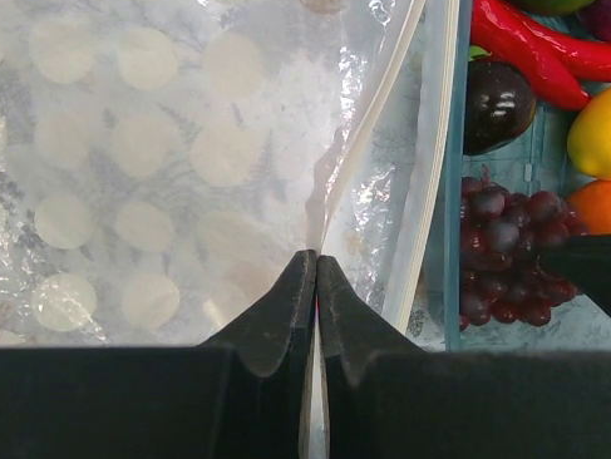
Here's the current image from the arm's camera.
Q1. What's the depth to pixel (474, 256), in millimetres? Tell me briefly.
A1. From the viewpoint of this photo, pixel (474, 256) is 311 mm away.

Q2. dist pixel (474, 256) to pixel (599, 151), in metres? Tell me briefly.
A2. The real-world distance between pixel (474, 256) and pixel (599, 151) is approximately 0.139 m.

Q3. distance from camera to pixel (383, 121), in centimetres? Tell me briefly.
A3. Pixel (383, 121) appears at a camera distance of 33.5 cm.

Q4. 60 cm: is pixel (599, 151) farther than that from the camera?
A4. No

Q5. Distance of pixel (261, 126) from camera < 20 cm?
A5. No

